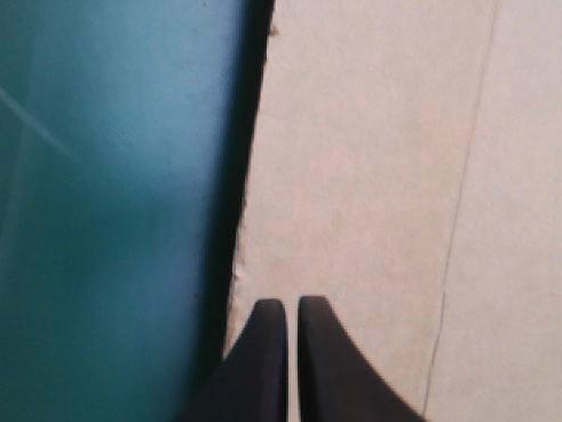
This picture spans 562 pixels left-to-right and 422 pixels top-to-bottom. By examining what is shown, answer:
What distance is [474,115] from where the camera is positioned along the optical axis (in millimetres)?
237

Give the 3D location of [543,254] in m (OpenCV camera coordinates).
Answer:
(0.120, 0.020, 0.261)

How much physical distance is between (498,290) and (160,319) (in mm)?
149

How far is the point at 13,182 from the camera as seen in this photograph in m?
0.18

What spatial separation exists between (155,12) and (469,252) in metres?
0.16

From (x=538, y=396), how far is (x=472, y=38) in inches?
6.70

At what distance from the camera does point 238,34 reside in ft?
0.66

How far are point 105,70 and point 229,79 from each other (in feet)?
0.14

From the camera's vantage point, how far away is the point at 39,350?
0.19m

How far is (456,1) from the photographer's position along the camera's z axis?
226 millimetres

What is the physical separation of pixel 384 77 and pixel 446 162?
4.6cm

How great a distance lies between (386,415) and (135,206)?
14.1 cm

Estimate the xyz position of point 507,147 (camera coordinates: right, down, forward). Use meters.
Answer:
(0.099, -0.028, 0.246)

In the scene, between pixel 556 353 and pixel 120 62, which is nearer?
pixel 120 62

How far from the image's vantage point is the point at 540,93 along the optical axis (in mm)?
247

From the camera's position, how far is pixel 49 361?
19.6 cm

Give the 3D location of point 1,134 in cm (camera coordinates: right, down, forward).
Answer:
(-8.8, -2.4, 18.1)

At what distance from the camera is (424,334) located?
24.6 centimetres

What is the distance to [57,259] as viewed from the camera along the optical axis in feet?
0.63

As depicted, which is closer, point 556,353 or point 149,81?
point 149,81

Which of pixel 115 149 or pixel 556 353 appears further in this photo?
pixel 556 353
